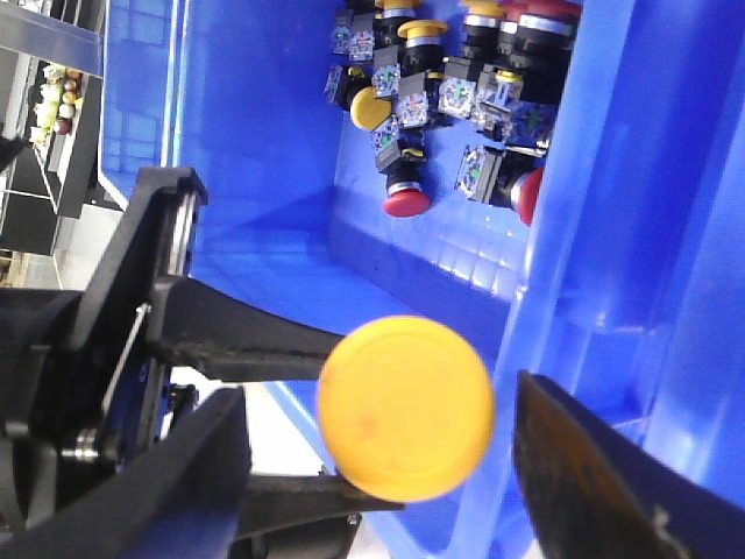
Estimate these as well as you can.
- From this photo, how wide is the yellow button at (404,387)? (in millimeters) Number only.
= 36
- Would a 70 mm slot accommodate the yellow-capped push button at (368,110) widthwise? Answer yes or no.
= yes
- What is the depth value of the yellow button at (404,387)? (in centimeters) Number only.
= 11.7
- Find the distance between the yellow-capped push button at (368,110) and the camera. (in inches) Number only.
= 18.3
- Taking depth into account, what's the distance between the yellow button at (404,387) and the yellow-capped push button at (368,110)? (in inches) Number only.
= 14.9
